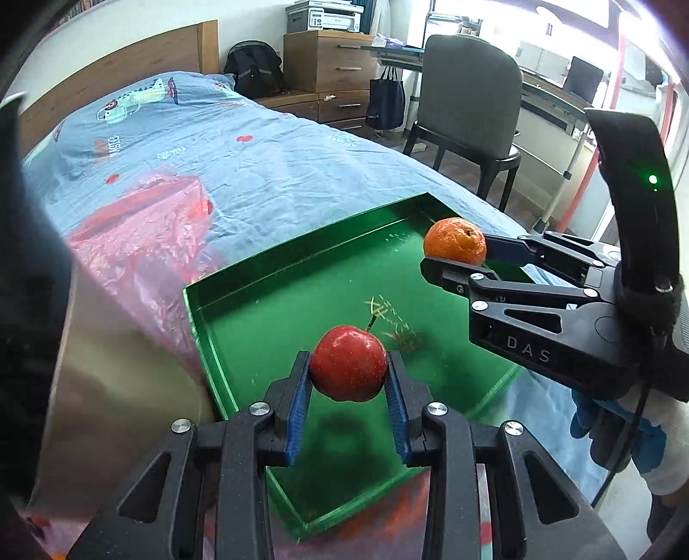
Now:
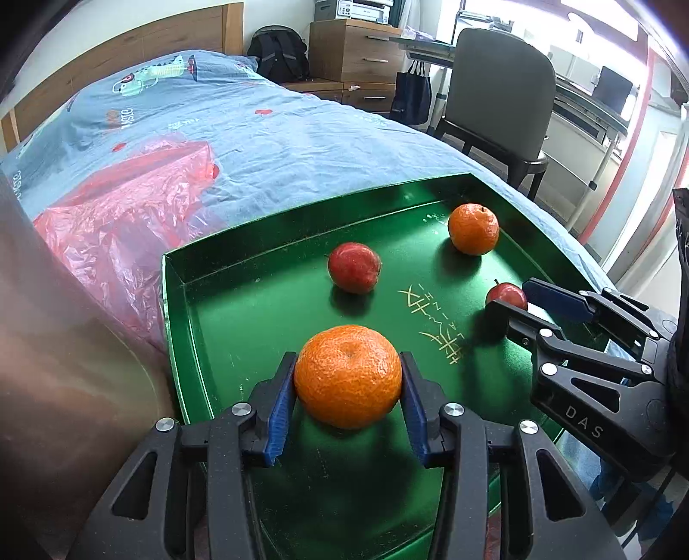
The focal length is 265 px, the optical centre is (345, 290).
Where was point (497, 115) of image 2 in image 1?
[466, 117]
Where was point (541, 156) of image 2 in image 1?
[512, 152]
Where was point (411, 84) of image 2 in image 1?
[385, 90]
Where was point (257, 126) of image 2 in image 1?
[240, 157]
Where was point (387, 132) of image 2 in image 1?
[357, 153]
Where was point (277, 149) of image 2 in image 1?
[260, 183]
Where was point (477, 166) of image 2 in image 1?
[437, 180]
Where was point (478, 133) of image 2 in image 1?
[449, 136]
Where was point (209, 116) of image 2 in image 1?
[194, 145]
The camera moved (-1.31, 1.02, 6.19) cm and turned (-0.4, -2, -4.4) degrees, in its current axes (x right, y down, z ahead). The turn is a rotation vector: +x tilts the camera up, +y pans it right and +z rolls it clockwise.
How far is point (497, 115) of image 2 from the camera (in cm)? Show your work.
In image 1: (466, 117)
Lens distortion: too large to triangulate
Depth ≈ 65.8 cm
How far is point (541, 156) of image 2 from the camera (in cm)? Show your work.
In image 1: (512, 152)
Lens distortion: too large to triangulate
Depth ≈ 76.6 cm
